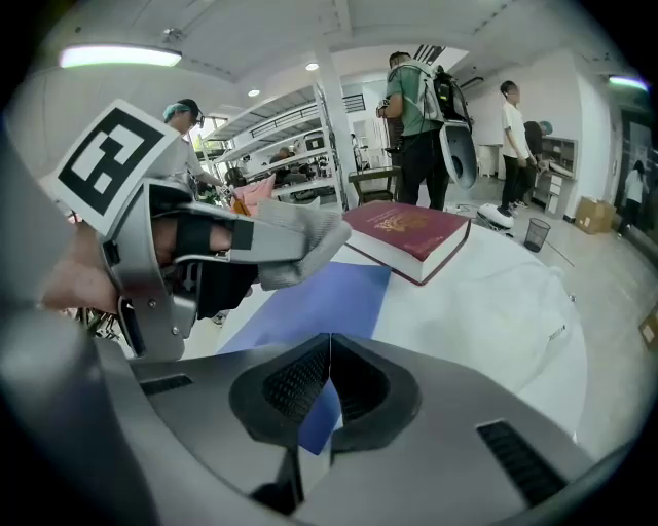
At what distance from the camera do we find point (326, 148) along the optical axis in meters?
1.66

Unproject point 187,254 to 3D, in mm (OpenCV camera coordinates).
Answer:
(-85, -2, 73)

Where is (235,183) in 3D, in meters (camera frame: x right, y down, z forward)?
(-1.258, -0.976, 1.745)

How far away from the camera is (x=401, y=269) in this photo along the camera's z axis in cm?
19.8

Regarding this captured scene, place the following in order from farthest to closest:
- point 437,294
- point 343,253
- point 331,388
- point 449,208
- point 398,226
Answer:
point 449,208 → point 343,253 → point 398,226 → point 437,294 → point 331,388

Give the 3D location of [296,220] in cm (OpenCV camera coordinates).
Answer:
(-3.2, -3.4, 13.9)

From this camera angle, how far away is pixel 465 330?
117mm

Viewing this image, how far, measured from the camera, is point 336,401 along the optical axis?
97mm

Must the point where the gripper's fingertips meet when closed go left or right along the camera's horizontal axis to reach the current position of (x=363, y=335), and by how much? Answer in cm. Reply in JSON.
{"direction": "right", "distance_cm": 3.8}

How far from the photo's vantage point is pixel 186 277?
8.6cm

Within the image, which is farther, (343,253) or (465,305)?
(343,253)

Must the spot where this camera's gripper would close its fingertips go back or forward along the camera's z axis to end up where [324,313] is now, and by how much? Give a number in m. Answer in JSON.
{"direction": "forward", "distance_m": 0.069}

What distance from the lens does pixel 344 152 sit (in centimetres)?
196.5

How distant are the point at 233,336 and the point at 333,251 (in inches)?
6.55

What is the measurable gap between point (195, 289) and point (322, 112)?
2.15 metres

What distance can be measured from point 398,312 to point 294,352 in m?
0.12

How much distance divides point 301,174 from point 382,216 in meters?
2.76

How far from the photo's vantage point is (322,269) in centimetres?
24.7

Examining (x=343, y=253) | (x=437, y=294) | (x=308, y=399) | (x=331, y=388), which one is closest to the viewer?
(x=308, y=399)

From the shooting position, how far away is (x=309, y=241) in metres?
0.14

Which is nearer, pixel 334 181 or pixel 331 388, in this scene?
pixel 331 388

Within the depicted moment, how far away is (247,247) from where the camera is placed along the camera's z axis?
92 millimetres

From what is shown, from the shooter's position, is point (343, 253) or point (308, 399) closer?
point (308, 399)

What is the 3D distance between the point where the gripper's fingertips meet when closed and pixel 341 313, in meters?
0.07

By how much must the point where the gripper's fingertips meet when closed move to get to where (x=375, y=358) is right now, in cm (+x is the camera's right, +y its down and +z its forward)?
(2.9, -0.2, -3.6)

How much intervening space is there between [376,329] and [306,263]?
0.316 feet
